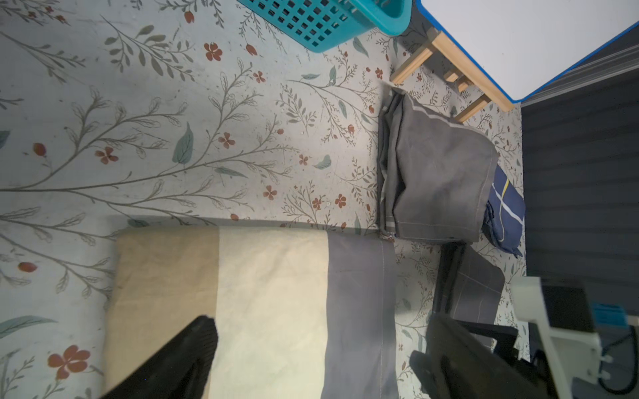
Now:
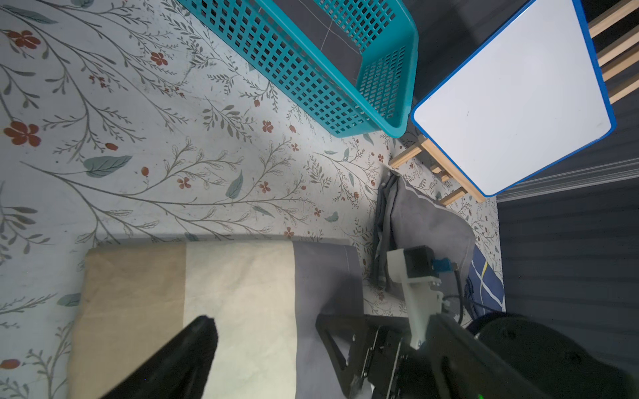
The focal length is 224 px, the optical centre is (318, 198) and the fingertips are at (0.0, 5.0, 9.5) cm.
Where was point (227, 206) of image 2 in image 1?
[178, 175]
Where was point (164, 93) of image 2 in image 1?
[29, 20]
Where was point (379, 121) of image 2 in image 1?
[372, 13]
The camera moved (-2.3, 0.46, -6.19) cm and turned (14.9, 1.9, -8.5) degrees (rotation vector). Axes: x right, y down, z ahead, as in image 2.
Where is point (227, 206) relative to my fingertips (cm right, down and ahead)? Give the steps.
In image 1: (178, 175)
Lens distortion: small
Without the rotation = (178, 175) rotated by (-14.9, -1.9, 8.5) degrees = (169, 212)
Disparity in x = 169 - 227 = -58 px
Pixels from centre = 169 - 318 = -149 px
Depth = (focal length · move right - pixels from centre · move ahead) / disparity = (224 · (-2.3) - (-149) · (-6.19)) / (-58) = (-515.2 - 922.31) / (-58) = -1437.51 / (-58) = 24.8 cm
Right of the camera = (x - centre x) · depth / focal length = (227 - 318) · 24.8 / 224 = -10.1 cm
Down from the camera = (y - centre y) · depth / focal length = (206 - 198) · 24.8 / 224 = 0.9 cm
Offset = (right, down, depth) - fingertips = (-10.1, 0.9, 24.8) - (0.0, 5.0, 9.5) = (-10.1, -4.1, 15.3) cm
Between the fingers? no
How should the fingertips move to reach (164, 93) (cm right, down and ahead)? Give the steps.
In image 1: (29, 20)
Lens distortion: small
Without the rotation = (29, 20) rotated by (-14.9, -1.9, 8.5) degrees = (82, 62)
Disparity in x = 82 - 164 = -82 px
Pixels from centre = 82 - 318 = -236 px
Depth = (focal length · move right - pixels from centre · move ahead) / disparity = (224 · (-2.3) - (-236) · (-6.19)) / (-82) = (-515.2 - 1460.84) / (-82) = -1976.04 / (-82) = 24.1 cm
Right of the camera ≈ -16.6 cm
Down from the camera ≈ -10.7 cm
Offset = (right, down, depth) - fingertips = (-16.6, -10.7, 24.1) - (0.0, 5.0, 9.5) = (-16.6, -15.7, 14.6) cm
Between the fingers? no
